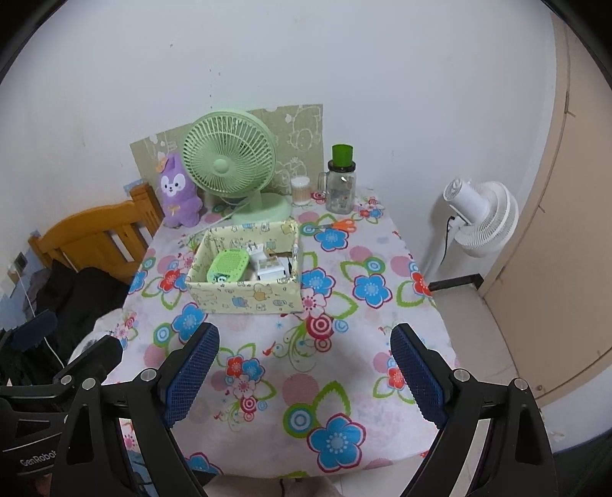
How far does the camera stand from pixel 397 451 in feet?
0.797

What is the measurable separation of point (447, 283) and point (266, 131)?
135.7cm

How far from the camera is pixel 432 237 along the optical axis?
3.070 feet

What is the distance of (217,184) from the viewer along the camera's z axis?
47.1cm

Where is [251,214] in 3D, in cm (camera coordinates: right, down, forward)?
(-14.4, -13.0, 63.1)

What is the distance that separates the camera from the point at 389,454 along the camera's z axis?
0.242 m

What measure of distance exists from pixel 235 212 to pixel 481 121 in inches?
36.17

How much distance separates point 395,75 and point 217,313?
0.766 m

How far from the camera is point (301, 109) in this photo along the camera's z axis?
0.549 m

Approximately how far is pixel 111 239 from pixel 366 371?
1017mm

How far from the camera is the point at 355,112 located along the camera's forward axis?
56.3cm

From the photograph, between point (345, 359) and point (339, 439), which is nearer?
point (339, 439)

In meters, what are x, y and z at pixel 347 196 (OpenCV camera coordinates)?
(0.112, -0.170, 0.593)

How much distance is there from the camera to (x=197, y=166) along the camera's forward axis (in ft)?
1.433

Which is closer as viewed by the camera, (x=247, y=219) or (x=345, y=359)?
(x=345, y=359)

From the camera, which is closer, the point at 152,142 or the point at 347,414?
the point at 347,414

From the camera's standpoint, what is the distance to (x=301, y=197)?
2.183 ft
